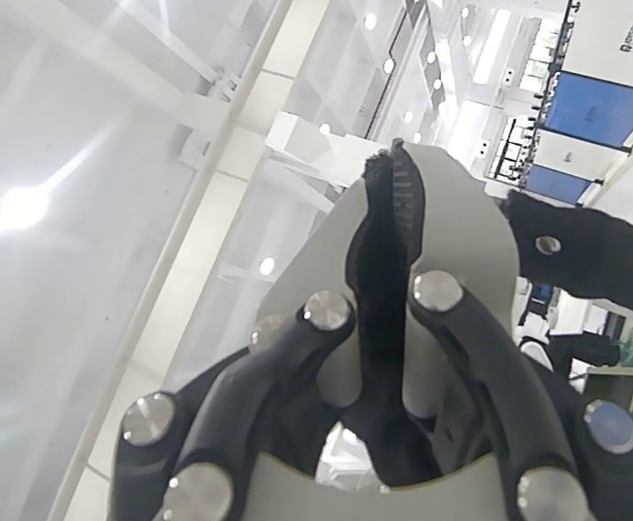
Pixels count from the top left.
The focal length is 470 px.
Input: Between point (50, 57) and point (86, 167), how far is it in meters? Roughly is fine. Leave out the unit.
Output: 0.9
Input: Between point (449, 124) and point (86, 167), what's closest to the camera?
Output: point (86, 167)
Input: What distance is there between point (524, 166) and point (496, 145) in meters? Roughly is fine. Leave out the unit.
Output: 0.9
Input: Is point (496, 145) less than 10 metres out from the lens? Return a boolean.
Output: True
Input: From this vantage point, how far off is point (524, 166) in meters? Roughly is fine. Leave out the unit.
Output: 5.2
